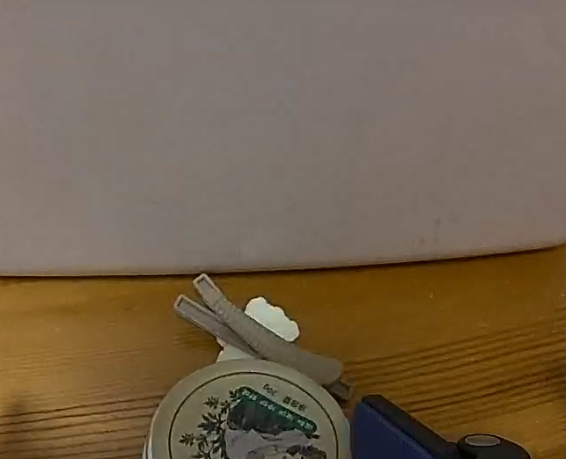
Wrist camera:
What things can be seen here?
A round tin with a leafy design, two grey-beige hair-clip-like strips, a small white scalloped piece, a dark blue and black object, and a large pale surface on a wooden tabletop.
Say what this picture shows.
A round decorated tin sits on a wooden surface beside two slim grey-beige clips, with a large plain pale object behind them.
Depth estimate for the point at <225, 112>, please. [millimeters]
approx. 162 millimetres
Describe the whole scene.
A large, plain, pale surface fills the top of the view above a brown wooden tabletop with visible grain. Near the bottom, a round tin with leaves and printed writing is partly cut off by the edge, with two crossed grey-beige strips and a white scalloped piece just behind it. A dark blue and black object pokes in at the lower right.
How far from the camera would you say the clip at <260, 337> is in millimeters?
approx. 197 millimetres
